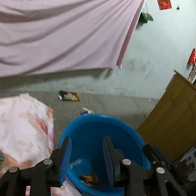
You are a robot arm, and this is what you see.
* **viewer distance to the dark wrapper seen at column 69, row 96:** 117 cm.
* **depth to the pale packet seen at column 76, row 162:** 43 cm.
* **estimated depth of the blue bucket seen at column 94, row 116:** 37 cm.
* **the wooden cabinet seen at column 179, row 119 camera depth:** 58 cm.
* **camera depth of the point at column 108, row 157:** 9 cm.
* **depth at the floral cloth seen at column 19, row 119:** 20 cm.
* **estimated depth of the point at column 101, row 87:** 139 cm.
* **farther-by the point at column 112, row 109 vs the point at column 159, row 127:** 58 cm.
